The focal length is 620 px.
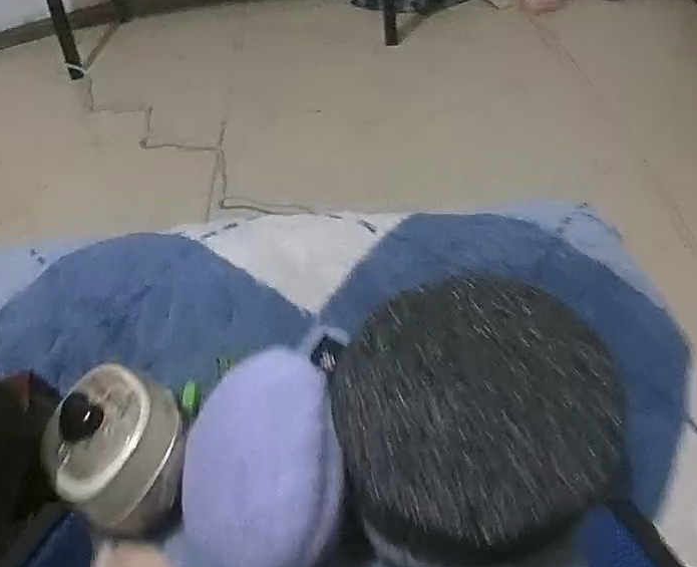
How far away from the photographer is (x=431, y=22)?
1594 mm

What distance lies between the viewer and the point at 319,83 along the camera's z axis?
139.5 cm

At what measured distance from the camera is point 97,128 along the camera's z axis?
133.8 centimetres

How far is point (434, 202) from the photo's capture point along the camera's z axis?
1087 mm

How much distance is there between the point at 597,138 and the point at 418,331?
1209mm

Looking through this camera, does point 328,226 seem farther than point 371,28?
No

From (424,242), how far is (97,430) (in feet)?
0.452

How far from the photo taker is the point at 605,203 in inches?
41.84

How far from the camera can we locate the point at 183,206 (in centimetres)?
112.3

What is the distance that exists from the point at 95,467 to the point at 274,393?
5.7cm

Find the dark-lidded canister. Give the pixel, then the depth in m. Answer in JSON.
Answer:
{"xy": [477, 422], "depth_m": 0.129}

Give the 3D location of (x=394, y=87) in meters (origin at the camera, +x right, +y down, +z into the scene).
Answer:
(0.105, -0.443, 1.363)

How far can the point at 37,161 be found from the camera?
1.272 m

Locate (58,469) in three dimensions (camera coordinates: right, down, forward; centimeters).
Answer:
(-8.3, 5.2, 15.9)

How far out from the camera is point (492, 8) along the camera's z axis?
1651mm

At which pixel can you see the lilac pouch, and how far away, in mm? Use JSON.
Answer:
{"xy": [255, 467], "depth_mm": 138}

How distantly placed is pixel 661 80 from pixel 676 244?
2.077 feet

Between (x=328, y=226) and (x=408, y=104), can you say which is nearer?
(x=328, y=226)
